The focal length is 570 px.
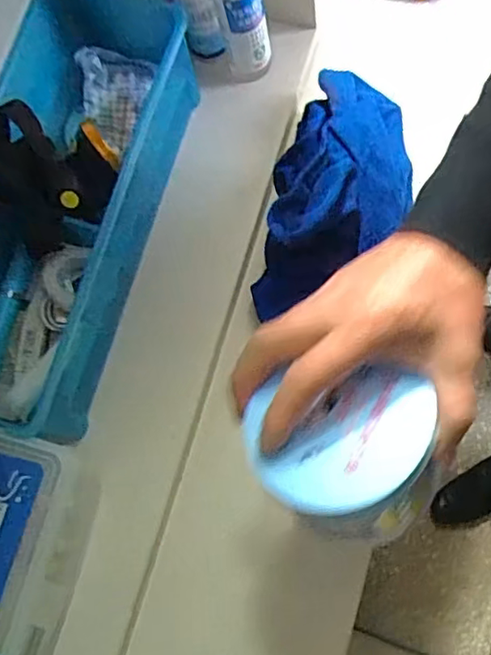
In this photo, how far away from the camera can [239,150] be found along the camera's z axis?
0.559 metres

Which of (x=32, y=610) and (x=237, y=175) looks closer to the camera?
(x=32, y=610)

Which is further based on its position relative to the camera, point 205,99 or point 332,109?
point 205,99

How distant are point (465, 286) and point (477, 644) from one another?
1099 millimetres

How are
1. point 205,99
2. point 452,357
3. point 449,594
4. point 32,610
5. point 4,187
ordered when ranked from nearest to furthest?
point 452,357 < point 32,610 < point 4,187 < point 205,99 < point 449,594

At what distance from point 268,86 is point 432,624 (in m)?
1.072

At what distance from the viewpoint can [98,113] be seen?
1.759 ft

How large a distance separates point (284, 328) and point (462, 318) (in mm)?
95

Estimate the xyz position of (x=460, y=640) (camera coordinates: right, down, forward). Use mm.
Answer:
(458, 666, 1067)

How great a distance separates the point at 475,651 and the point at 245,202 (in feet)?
3.437

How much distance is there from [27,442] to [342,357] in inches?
9.48

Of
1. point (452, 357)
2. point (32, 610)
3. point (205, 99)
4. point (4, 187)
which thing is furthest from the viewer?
point (205, 99)

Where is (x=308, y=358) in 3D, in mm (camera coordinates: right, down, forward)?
(34, 17, 289)

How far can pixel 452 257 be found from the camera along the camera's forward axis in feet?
0.955

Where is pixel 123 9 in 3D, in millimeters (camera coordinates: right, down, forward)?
(-87, -242, 521)

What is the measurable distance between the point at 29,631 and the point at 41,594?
0.086ft

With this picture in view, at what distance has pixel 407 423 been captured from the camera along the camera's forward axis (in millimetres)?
288

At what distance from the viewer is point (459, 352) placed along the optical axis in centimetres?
28.5

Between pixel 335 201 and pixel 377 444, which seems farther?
pixel 335 201

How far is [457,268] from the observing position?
0.289 m

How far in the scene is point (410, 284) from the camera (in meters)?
0.285

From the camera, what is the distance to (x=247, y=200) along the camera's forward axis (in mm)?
564

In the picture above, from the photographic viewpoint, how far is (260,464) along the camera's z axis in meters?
0.302
